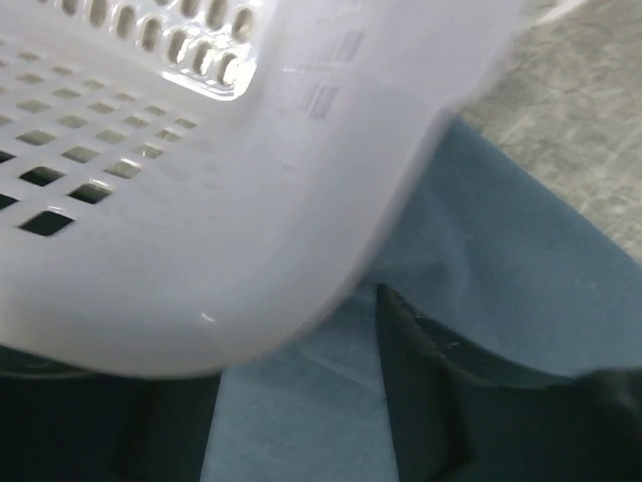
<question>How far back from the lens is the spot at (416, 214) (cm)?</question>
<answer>16.6 centimeters</answer>
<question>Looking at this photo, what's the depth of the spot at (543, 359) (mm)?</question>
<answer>182 millimeters</answer>
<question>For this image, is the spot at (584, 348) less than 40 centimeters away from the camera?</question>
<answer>Yes</answer>
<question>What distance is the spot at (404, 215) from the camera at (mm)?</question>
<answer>166 millimeters</answer>
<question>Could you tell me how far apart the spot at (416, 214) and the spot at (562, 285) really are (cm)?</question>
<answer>7.2 centimeters</answer>
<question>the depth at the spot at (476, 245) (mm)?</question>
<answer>165 millimeters</answer>
